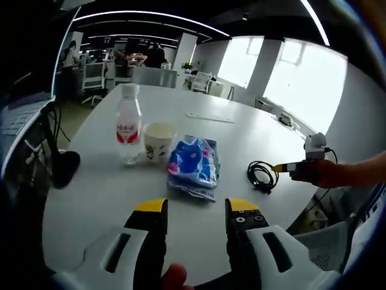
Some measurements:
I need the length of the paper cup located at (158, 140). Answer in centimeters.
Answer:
around 9.4cm
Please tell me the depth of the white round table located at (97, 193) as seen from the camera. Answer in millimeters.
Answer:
around 175mm
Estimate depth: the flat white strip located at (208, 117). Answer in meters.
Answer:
around 0.652m
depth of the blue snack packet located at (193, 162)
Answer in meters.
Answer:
around 0.303m
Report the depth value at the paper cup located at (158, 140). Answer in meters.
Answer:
around 0.247m
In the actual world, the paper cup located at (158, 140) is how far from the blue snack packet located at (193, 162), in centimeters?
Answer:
around 10.2cm
